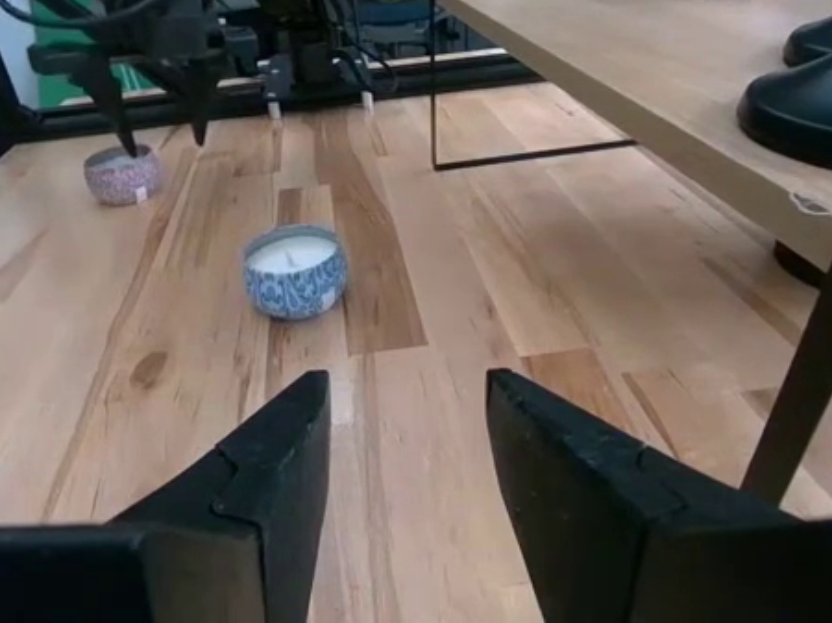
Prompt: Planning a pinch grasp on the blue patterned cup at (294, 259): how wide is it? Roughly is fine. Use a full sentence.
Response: Edge to edge, the blue patterned cup at (294, 259) spans 6 cm.

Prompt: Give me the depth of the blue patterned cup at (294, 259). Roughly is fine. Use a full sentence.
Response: The camera is separated from the blue patterned cup at (294, 259) by 36 cm.

